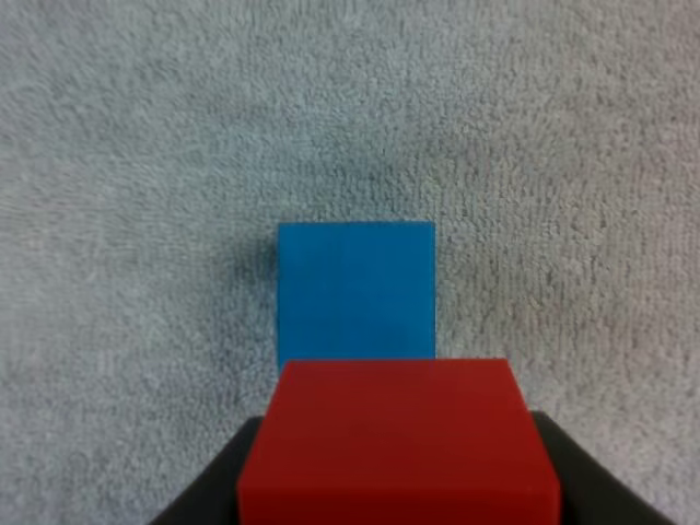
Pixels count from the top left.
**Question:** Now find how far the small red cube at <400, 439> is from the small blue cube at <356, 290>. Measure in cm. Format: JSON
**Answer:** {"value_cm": 8.0}

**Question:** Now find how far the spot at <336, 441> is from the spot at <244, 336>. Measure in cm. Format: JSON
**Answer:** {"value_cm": 12.1}

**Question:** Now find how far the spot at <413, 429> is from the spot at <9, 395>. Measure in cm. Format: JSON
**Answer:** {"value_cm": 16.2}

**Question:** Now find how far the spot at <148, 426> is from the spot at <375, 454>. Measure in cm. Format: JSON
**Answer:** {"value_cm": 13.9}

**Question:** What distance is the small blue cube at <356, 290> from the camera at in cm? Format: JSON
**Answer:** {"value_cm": 17.0}

